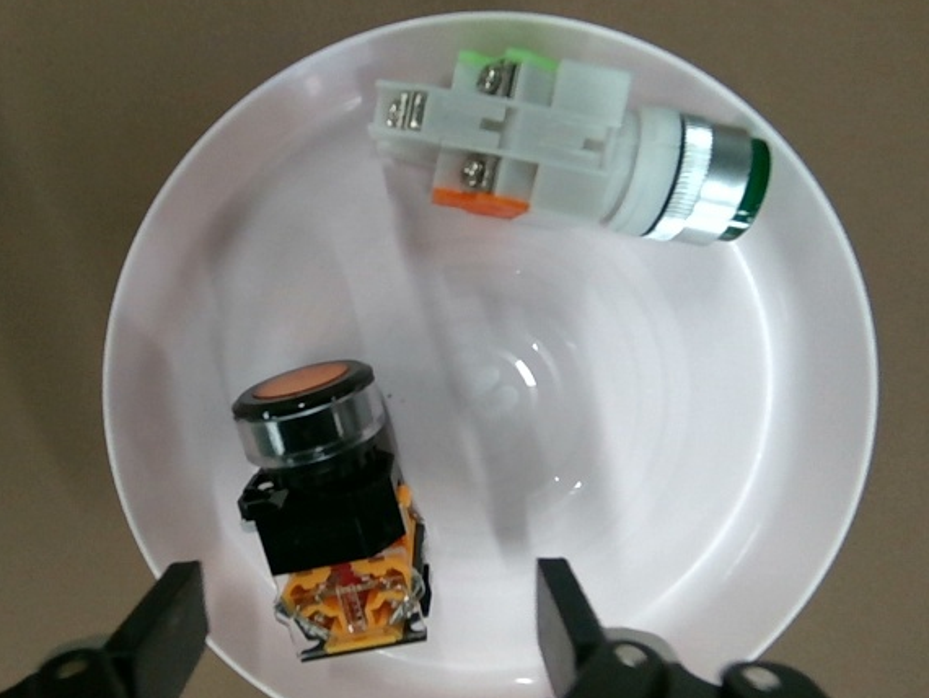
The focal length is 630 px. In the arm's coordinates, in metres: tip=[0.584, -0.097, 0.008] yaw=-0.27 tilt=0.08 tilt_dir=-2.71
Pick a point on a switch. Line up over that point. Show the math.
Switch: pixel (321, 498)
Spot straight below the gripper: (369, 576)
Error right in the image ~ -0.009 m
Error up in the image ~ 0.028 m
Image right, in the arm's axes = (cos(yaw), sin(yaw)) = (cos(-0.27), sin(-0.27)) = (0.964, -0.267)
Image up, in the arm's axes = (-sin(yaw), cos(yaw)) = (0.267, 0.964)
Move = error right * image right + error up * image up = -0.009 * (0.964, -0.267) + 0.028 * (0.267, 0.964) = (-0.001, 0.029) m
Goal = tip + move = (0.584, -0.097) + (-0.001, 0.029) = (0.583, -0.068) m
Distance to move = sqrt((-0.001)**2 + 0.029**2) = 0.029 m
Lined up before moving (within 0.02 m)? 0.029 >= 0.02, so no
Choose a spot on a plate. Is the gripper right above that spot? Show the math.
Plate: pixel (621, 441)
Spot straight below the gripper: (369, 576)
Error right in the image ~ 0.067 m
Error up in the image ~ 0.033 m
Image right, in the arm's axes = (cos(yaw), sin(yaw)) = (cos(-0.27), sin(-0.27)) = (0.964, -0.267)
Image up, in the arm's axes = (-sin(yaw), cos(yaw)) = (0.267, 0.964)
Move = error right * image right + error up * image up = 0.067 * (0.964, -0.267) + 0.033 * (0.267, 0.964) = (0.073, 0.014) m
Goal = tip + move = (0.584, -0.097) + (0.073, 0.014) = (0.657, -0.083) m
Distance to move = sqrt(0.073**2 + 0.014**2) = 0.074 m
Lined up (within 0.02 m)? 0.074 >= 0.02, so no
